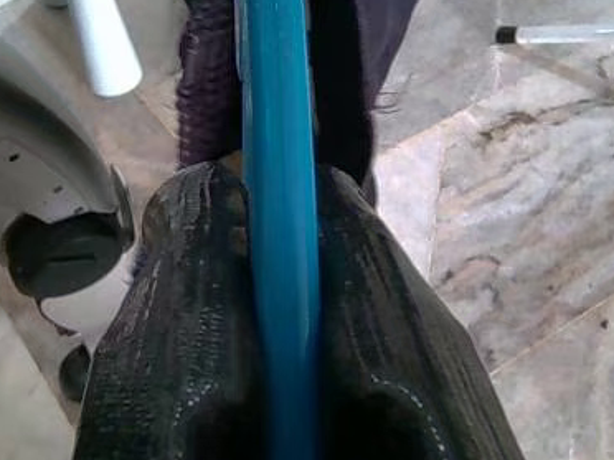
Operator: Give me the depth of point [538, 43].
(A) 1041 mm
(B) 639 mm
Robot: (A)
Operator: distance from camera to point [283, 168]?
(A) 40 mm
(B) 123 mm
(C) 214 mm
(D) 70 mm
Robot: (D)
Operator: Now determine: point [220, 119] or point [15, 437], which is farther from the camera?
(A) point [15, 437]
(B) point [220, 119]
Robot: (A)
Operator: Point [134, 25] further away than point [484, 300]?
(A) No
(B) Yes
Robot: (B)
